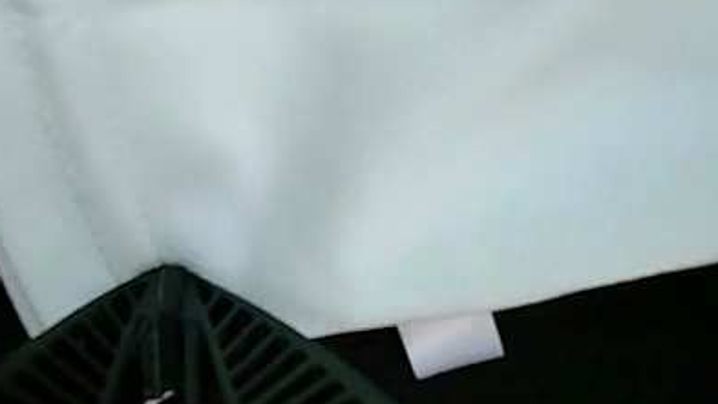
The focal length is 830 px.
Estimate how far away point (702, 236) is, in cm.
15.2
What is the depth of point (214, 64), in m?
0.14
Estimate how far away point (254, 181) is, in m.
0.15
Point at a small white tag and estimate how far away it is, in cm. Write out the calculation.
Location: (450, 344)
Edges: (406, 353), (496, 328)
Apparent size = sqrt((496 - 406)^2 + (353 - 328)^2) = 93 px
Real size: about 1.7 cm
Depth = focal length * real size / apparent size = 830 * 1.7 / 93 = 15.2 cm
